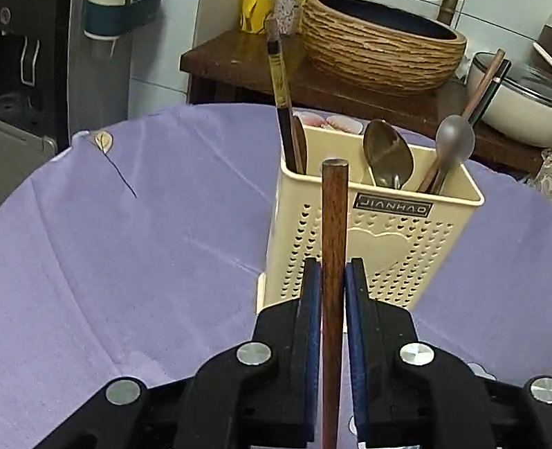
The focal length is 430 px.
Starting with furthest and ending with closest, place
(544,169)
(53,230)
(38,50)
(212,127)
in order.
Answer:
(544,169) → (38,50) → (212,127) → (53,230)

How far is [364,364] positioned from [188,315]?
0.287 metres

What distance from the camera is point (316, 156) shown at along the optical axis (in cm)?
32.2

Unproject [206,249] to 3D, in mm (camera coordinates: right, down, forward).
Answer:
(-68, 25, 412)

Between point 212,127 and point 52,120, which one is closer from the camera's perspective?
point 212,127

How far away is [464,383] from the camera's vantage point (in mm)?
70

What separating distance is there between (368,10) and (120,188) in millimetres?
846

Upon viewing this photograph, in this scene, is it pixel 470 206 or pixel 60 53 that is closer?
pixel 470 206

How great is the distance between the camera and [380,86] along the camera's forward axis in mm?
817

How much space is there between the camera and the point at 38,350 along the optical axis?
28.8 centimetres

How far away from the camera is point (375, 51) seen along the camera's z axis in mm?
754

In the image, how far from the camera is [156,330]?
330mm

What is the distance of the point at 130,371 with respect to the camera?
0.297 meters

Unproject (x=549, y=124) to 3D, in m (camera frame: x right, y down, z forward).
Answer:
(0.531, -0.182, 0.689)

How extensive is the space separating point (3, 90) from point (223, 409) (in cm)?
101.5

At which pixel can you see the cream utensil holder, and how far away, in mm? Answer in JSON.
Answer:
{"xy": [378, 240], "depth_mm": 290}

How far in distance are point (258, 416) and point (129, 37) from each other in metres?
1.001

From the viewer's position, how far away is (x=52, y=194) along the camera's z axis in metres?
0.420

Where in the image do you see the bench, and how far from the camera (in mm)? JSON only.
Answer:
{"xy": [109, 267], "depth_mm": 368}
